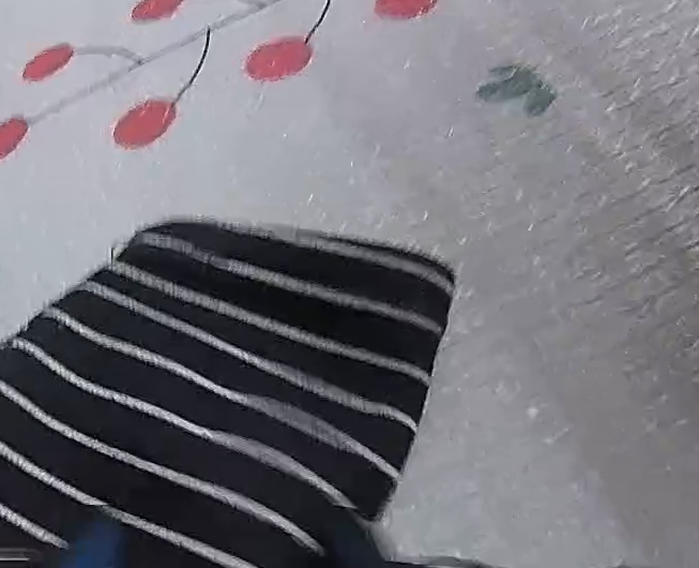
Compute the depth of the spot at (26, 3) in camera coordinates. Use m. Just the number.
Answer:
0.377
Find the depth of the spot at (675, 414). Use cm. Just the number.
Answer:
18.5
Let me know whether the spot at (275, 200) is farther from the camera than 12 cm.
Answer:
yes
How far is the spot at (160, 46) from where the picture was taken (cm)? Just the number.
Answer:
32.0
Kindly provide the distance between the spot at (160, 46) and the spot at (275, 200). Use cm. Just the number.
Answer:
11.4
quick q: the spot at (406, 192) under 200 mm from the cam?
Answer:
no
